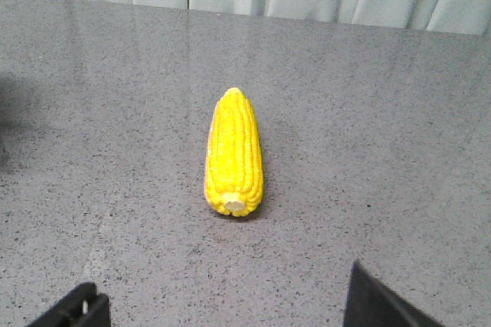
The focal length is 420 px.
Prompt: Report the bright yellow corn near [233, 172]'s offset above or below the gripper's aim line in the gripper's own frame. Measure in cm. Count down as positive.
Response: 3

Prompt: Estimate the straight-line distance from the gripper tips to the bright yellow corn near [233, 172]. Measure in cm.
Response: 24

